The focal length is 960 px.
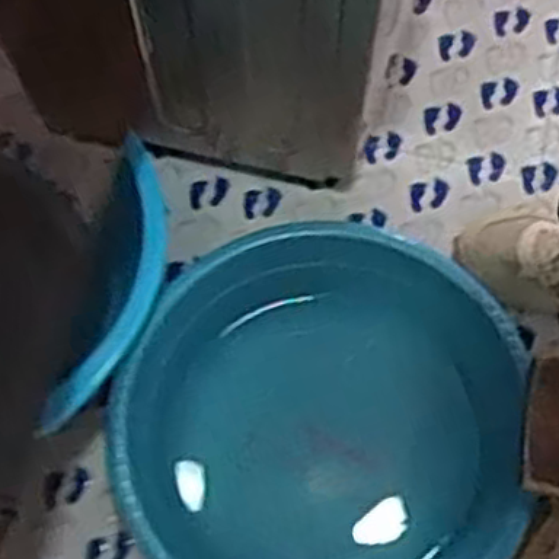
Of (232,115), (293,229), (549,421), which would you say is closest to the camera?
(549,421)

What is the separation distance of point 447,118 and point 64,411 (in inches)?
22.17

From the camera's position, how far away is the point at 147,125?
1.054m

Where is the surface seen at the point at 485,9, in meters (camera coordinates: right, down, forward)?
(0.254, -0.333, 1.178)

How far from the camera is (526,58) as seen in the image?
1152 millimetres

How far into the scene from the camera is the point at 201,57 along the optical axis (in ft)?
3.323

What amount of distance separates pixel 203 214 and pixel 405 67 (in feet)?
0.990

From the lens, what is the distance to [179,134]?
106.6 centimetres

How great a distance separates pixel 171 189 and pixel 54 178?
5.48 inches

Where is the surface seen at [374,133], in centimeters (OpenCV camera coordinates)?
(11.0, -16.9, 110.3)

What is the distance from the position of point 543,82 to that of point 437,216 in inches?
8.75

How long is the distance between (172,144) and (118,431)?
367 millimetres

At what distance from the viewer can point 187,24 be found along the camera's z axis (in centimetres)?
97.2

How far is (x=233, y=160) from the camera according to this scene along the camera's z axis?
1.088m

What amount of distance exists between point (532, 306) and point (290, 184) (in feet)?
0.978

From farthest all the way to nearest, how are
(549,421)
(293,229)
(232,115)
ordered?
1. (232,115)
2. (293,229)
3. (549,421)

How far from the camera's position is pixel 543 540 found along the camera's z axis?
84.2cm

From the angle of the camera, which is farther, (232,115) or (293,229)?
(232,115)

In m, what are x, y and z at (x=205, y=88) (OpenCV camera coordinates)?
(-0.080, -0.209, 1.045)

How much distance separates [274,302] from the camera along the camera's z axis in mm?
975

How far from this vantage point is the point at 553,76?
1135 millimetres

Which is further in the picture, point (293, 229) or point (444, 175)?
point (444, 175)

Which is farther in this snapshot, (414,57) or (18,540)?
(414,57)
